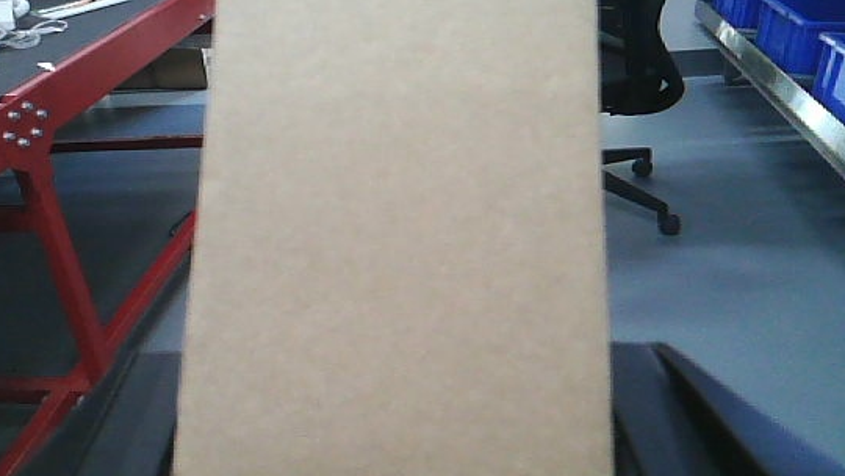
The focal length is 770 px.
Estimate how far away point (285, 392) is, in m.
0.08
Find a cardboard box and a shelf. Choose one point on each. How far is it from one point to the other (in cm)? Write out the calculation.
Cardboard box: at (398, 229), depth ~ 8.5 cm
Shelf: at (805, 104), depth ~ 197.1 cm
Difference in the image plane ~ 109.5 cm
Depth difference = 197.1 - 8.5 = 188.6 cm
Total distance = sqrt(difference in the image plane**2 + depth difference**2) = sqrt(109.5**2 + 188.6**2) = 218.1 cm
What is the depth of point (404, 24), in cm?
9.0
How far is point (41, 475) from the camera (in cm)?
8.0
